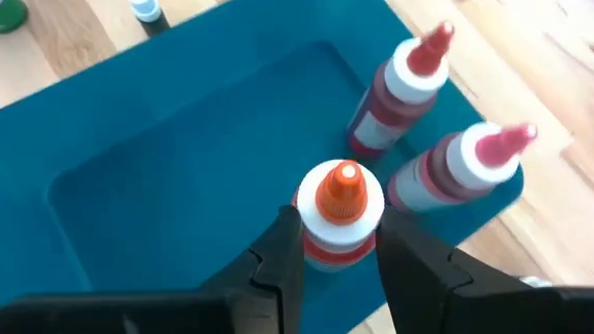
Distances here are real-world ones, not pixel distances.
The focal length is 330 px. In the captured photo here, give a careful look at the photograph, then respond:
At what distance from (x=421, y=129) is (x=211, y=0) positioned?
200 millimetres

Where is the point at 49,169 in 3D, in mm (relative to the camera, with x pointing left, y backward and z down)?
(160, -219, 2)

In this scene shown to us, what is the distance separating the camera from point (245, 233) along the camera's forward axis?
0.227 meters

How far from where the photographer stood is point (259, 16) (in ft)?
0.709

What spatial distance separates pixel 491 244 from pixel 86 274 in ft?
0.895

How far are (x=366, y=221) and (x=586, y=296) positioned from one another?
64mm

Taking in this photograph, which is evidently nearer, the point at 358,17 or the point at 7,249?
the point at 7,249

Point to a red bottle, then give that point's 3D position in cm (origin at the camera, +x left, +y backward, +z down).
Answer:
(400,88), at (-4.9, -15.6, -3.7)

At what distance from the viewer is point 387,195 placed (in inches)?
9.16

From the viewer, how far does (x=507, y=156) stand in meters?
0.134

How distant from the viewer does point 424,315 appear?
0.069 metres

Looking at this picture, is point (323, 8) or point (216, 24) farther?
point (323, 8)

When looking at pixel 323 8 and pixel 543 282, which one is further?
pixel 323 8

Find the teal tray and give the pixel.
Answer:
(173,160)

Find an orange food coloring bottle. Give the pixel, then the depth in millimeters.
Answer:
(336,210), 94 millimeters

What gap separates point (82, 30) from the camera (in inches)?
10.37

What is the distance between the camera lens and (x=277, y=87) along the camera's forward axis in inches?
10.11

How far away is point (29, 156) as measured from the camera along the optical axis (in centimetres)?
19.9

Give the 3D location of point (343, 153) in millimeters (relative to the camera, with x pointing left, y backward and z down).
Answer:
(-35, -246, -10)

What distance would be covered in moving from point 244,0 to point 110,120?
0.374ft
